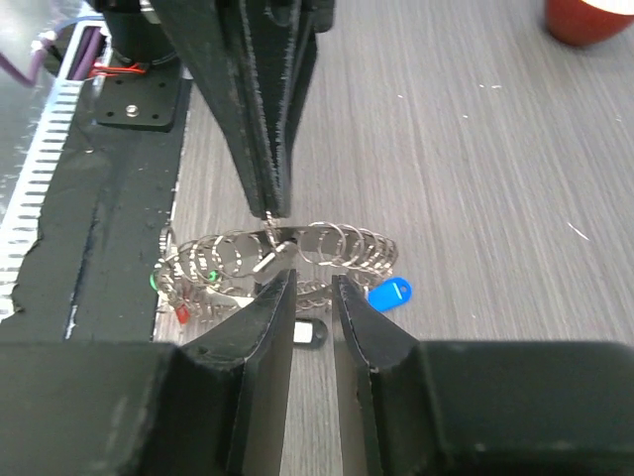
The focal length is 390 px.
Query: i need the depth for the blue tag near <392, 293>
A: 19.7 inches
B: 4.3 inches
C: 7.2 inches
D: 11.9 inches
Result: D: 11.9 inches
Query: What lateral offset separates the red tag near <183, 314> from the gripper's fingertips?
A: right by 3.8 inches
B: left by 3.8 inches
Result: B: left by 3.8 inches
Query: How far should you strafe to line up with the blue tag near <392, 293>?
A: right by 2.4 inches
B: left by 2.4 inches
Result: A: right by 2.4 inches
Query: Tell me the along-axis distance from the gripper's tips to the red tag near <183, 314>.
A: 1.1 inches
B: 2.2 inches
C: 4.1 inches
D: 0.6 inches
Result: B: 2.2 inches
